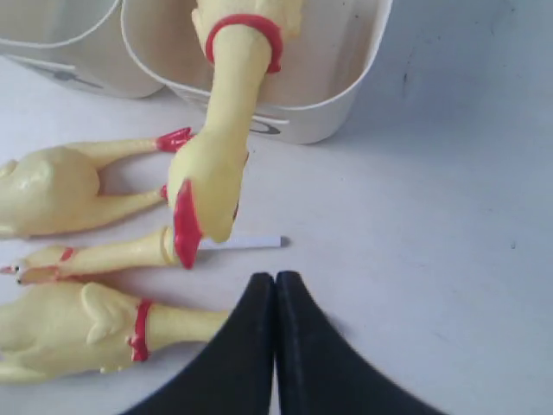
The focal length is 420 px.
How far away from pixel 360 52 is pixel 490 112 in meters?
0.133

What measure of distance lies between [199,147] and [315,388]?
0.160 m

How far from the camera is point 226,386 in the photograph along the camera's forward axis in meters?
0.066

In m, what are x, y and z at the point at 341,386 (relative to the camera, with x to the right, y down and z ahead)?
(0.010, 0.030, 0.065)

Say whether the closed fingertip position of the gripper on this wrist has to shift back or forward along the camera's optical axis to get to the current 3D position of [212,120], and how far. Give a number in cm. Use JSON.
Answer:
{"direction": "forward", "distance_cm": 11.2}

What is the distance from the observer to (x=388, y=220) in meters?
0.397

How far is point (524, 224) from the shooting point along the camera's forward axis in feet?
1.255

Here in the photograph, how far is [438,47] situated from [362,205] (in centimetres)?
16.9

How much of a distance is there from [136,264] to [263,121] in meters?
0.177

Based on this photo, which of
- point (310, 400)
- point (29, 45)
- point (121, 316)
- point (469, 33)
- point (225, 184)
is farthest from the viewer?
point (469, 33)

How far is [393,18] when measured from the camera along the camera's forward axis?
42.3cm

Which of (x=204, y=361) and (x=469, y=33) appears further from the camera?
(x=469, y=33)

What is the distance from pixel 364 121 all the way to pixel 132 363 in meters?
0.304

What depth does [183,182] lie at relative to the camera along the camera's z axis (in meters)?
0.200

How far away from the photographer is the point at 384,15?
272 mm

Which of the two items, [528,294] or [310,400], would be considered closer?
[310,400]

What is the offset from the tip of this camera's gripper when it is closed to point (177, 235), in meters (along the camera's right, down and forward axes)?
(-0.045, -0.010, 0.078)

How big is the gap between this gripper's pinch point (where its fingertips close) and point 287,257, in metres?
0.286

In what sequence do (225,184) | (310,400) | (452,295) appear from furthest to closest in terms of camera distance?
(452,295)
(225,184)
(310,400)

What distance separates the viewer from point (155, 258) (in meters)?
0.382

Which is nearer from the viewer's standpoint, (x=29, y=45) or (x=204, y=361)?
(x=204, y=361)

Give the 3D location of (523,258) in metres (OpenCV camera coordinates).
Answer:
(0.219, 0.061, 0.379)

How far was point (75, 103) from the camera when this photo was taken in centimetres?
45.3

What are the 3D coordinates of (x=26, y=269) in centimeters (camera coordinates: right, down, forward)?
(-22.0, 7.1, 38.1)

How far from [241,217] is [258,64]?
180 millimetres

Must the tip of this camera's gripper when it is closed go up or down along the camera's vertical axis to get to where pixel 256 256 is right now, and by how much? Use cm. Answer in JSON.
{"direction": "down", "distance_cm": 3.2}

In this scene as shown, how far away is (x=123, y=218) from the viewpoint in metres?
0.428
